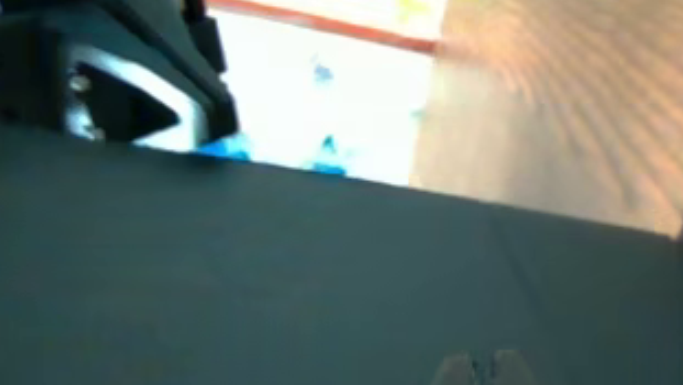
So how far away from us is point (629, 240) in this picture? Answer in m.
0.259 m
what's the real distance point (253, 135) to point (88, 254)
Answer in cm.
88.2 cm
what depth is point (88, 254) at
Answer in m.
0.185 m
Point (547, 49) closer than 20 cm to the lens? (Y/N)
N
